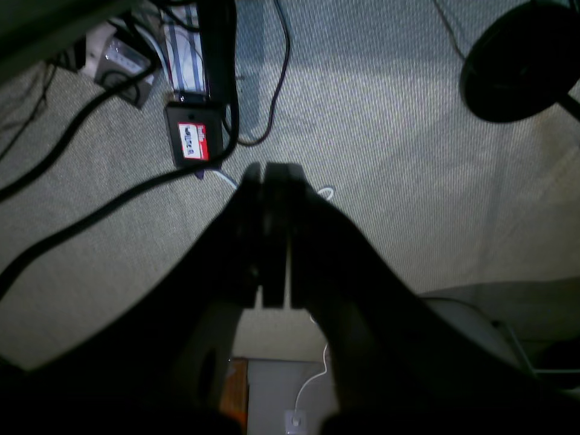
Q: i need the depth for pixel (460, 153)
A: about 563 mm
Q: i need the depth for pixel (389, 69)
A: about 473 mm
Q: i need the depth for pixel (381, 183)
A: about 598 mm
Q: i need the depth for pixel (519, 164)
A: about 582 mm
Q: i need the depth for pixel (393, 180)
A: about 595 mm
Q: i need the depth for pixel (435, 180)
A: about 599 mm
